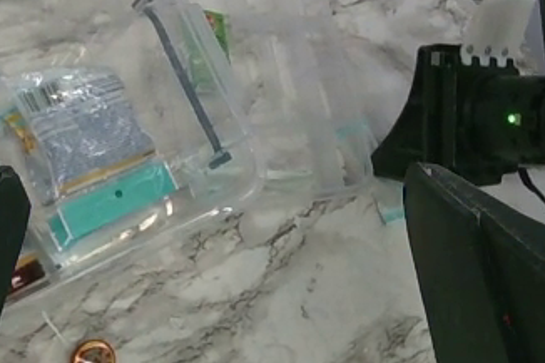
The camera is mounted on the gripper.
To tow the medicine kit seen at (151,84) closer to the centre of the photo, which side of it should the rope be tied to, left or right?
A) left B) right
B)
Does the medicine kit lie within pixel columns 0 to width / 2?
A) no B) yes
B)
